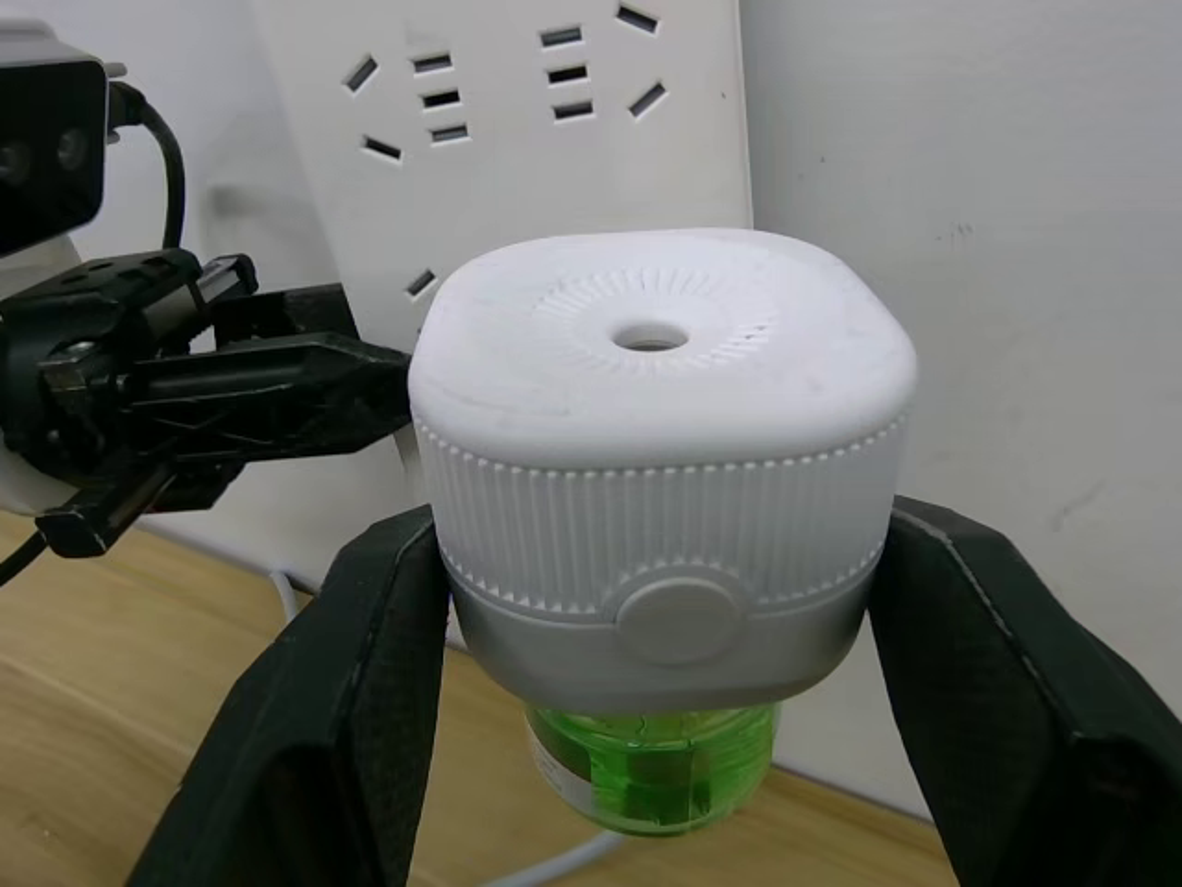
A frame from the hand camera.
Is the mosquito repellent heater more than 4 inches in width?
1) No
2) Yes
1) No
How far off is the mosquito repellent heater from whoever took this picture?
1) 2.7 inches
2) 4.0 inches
1) 2.7 inches
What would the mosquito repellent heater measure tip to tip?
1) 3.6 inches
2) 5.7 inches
1) 3.6 inches
